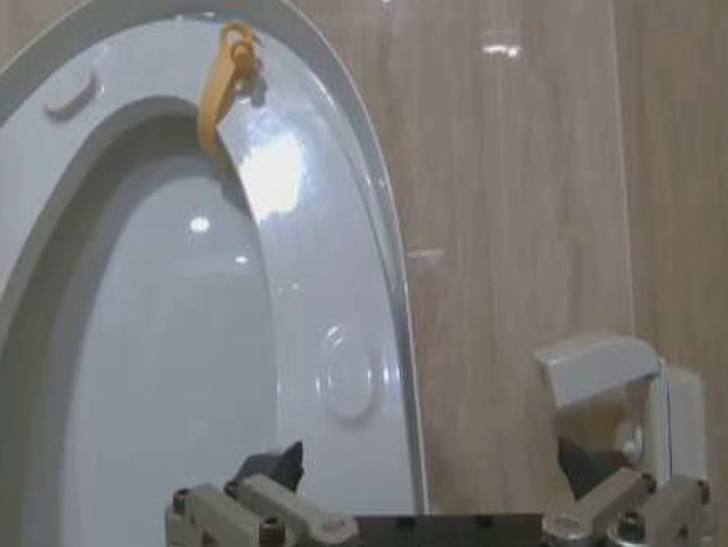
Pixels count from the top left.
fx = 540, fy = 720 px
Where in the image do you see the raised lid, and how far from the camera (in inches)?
(127,437), 16.1 inches
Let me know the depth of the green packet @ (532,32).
I can't answer that: there isn't a green packet in the photo.
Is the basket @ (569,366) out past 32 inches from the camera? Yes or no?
I can't see the basket here.
